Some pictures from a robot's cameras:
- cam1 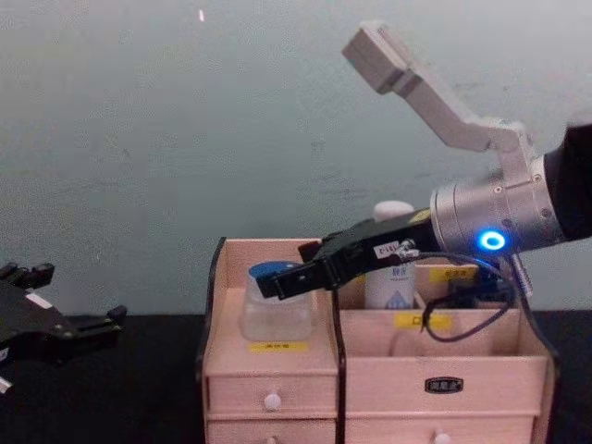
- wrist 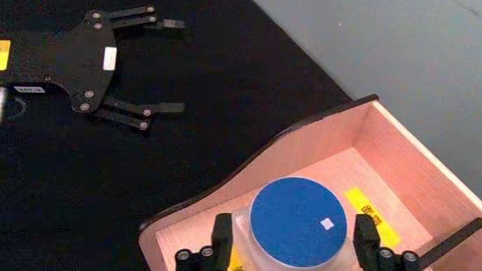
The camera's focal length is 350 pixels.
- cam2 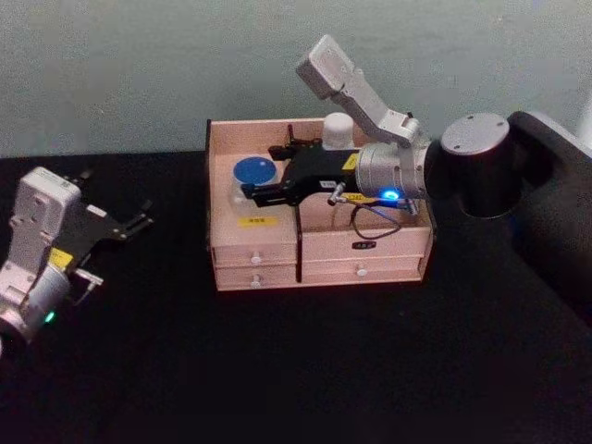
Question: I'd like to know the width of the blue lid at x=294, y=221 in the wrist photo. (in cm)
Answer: 5.1 centimetres.

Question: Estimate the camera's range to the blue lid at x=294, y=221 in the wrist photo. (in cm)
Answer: 18.1 centimetres.

